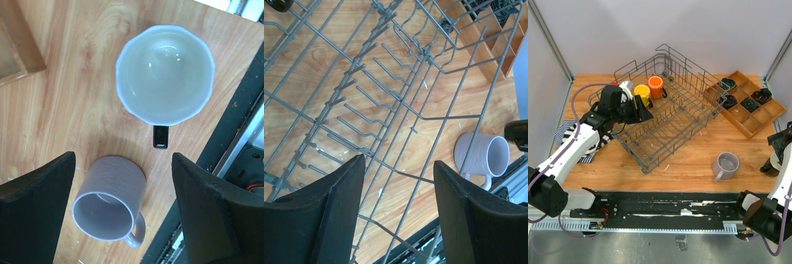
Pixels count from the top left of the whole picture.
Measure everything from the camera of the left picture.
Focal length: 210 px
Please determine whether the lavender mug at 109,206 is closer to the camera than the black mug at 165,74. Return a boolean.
false

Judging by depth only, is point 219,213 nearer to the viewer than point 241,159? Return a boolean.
true

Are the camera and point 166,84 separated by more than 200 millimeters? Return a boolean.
true

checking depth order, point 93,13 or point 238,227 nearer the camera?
point 238,227

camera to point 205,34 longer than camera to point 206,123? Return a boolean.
false

